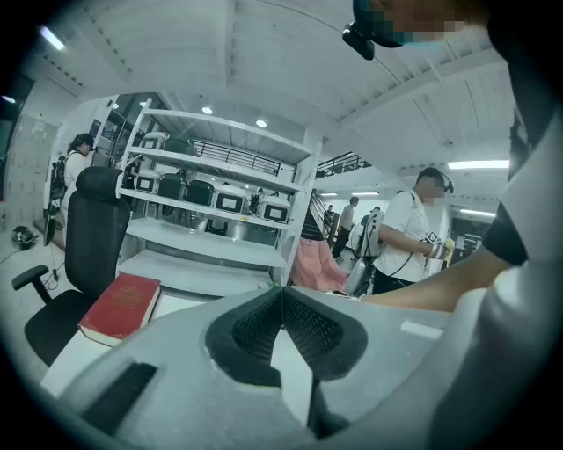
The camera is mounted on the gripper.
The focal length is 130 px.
Q: Going by depth from the camera, is the spot at x=214, y=228 the nearer one relative to the spot at x=262, y=146?
A) Yes
B) No
A: B
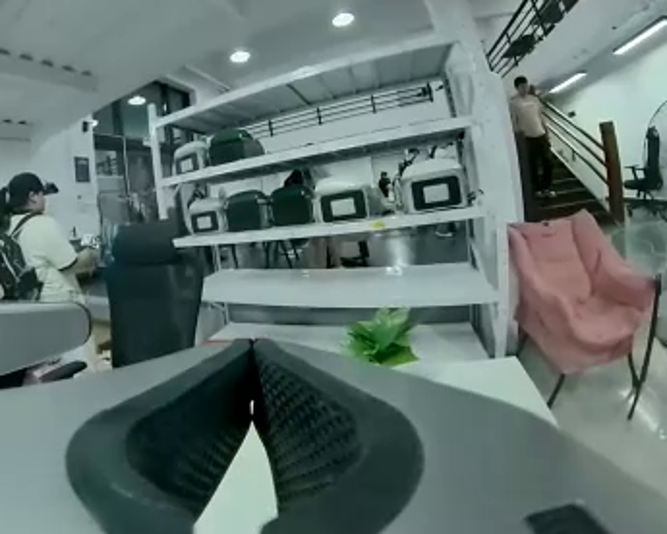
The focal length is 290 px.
Q: Going by depth from the camera, is the spot at x=389, y=142 the nearer one relative to the spot at x=387, y=347?
A) Yes
B) No
A: B
